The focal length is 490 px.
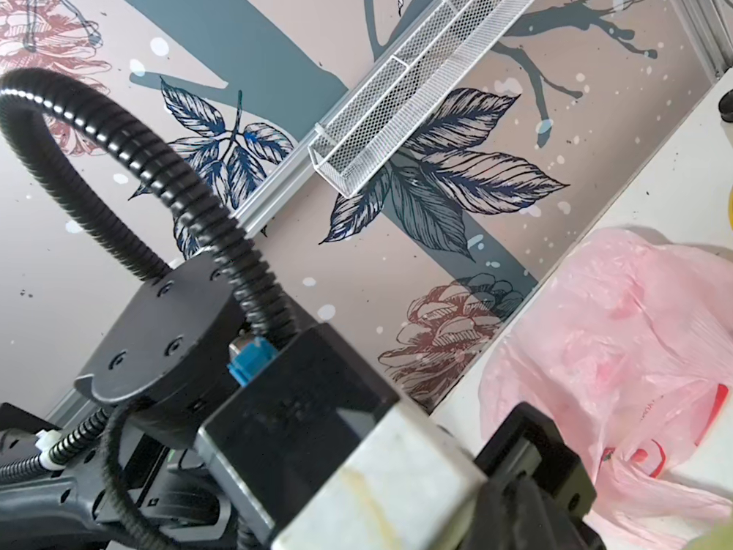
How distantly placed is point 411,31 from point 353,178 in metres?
0.190

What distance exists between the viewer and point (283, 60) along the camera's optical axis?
0.610 meters

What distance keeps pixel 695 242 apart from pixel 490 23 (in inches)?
13.88

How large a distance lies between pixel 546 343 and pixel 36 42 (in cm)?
62.9

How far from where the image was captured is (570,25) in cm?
63.0

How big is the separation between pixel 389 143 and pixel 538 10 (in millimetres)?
296

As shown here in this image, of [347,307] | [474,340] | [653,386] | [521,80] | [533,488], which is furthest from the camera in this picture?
[474,340]

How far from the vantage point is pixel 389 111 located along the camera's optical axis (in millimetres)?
565

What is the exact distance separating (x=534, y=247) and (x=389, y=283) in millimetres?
239

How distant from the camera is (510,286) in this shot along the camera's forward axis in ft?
2.581

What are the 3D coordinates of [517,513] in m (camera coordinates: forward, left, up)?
(0.088, -0.027, -0.039)

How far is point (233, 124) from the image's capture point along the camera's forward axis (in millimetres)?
634

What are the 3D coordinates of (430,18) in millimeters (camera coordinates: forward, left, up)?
(566, -77, 285)

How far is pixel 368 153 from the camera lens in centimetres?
56.2

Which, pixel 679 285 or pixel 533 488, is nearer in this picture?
pixel 533 488

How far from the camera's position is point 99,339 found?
28.08 inches

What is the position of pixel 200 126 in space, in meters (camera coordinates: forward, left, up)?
(0.629, 0.180, 0.163)

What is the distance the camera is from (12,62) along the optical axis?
582 mm

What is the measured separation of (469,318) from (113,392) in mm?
656

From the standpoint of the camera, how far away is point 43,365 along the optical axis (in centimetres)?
71.6

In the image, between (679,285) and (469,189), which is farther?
(469,189)

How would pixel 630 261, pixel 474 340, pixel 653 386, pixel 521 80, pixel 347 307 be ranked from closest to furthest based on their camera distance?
pixel 653 386 < pixel 630 261 < pixel 521 80 < pixel 347 307 < pixel 474 340

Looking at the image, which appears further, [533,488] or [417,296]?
[417,296]
